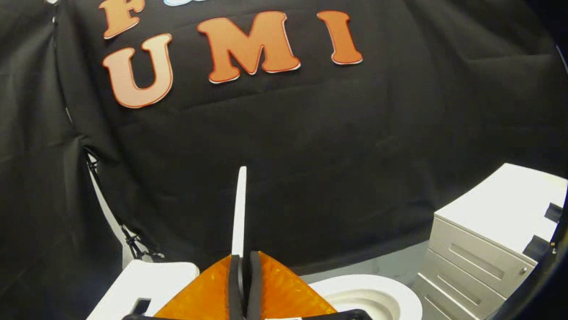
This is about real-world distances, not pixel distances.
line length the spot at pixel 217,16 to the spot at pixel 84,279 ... 64.0 inches
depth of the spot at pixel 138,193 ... 41.4 inches
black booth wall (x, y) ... 353,145
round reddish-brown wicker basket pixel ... not found
